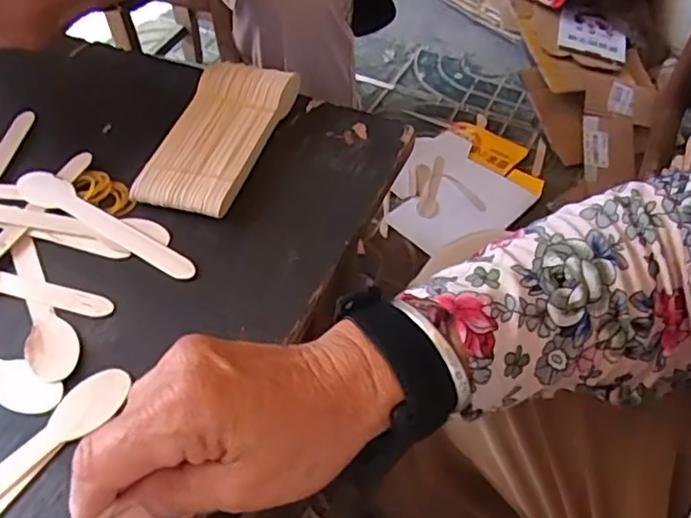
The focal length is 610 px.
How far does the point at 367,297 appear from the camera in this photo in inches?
11.08

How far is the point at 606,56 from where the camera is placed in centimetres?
118.6

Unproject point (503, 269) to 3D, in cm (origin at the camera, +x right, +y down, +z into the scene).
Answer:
(7.4, 0.5, 28.5)

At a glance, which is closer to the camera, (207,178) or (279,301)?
(279,301)

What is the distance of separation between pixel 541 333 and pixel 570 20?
1.143 metres

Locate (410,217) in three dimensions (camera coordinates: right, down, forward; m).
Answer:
(0.107, -0.068, 1.007)

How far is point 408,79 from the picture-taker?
1.298 metres

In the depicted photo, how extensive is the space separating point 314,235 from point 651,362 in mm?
215

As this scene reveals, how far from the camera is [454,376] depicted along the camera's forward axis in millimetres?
261

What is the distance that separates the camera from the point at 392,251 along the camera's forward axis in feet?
3.181

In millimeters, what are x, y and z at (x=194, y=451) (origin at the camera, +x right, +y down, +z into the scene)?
(-54, 69, 218)

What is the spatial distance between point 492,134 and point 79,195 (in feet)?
2.911

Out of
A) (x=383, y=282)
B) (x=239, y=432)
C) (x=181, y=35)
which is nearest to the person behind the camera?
(x=239, y=432)

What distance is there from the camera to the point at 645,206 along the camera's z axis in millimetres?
305

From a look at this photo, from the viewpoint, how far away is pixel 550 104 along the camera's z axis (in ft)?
3.708

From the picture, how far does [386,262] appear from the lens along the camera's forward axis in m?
0.944

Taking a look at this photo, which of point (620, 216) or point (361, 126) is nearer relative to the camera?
point (620, 216)

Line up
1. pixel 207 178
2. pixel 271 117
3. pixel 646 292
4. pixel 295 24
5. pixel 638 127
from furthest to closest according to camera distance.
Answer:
pixel 638 127 → pixel 295 24 → pixel 271 117 → pixel 207 178 → pixel 646 292

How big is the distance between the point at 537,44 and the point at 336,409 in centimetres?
114.6

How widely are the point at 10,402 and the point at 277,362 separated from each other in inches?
7.19

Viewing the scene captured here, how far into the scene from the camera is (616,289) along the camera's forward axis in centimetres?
28.9

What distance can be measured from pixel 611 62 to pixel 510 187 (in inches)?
14.16

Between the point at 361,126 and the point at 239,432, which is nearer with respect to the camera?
the point at 239,432
